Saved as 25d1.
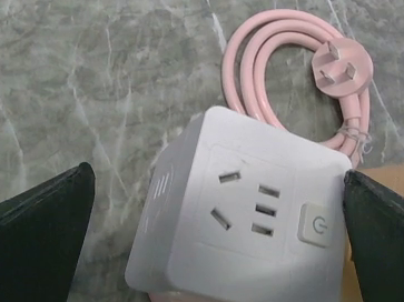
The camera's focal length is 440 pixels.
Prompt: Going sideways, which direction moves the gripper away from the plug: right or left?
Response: Left

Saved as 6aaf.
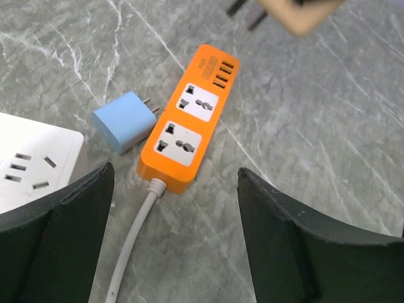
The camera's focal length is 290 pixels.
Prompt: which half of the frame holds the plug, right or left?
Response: Left

